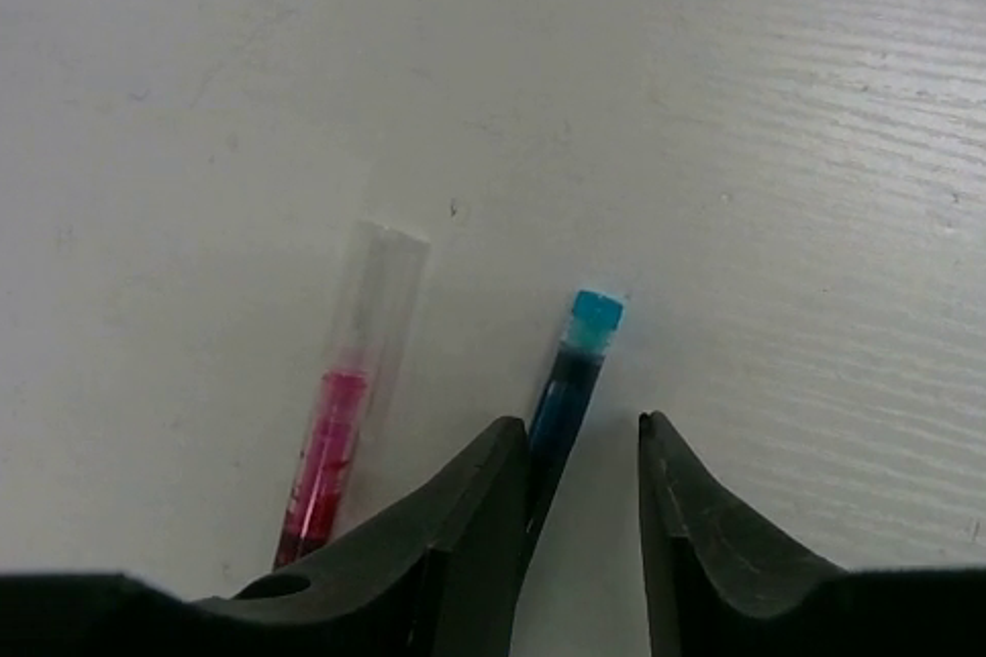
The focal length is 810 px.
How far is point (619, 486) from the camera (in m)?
0.160
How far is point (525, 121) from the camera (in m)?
0.158
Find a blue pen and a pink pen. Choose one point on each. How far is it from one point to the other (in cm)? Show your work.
Blue pen: pixel (595, 315), depth: about 15.6 cm
Pink pen: pixel (386, 260), depth: about 16.3 cm
Offset in the image plane: about 4.4 cm
Depth offset = 16.3 - 15.6 = 0.7 cm
Total distance = sqrt(offset in the image plane^2 + depth offset^2) = sqrt(4.4^2 + 0.7^2) = 4.5 cm
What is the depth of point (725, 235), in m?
0.154
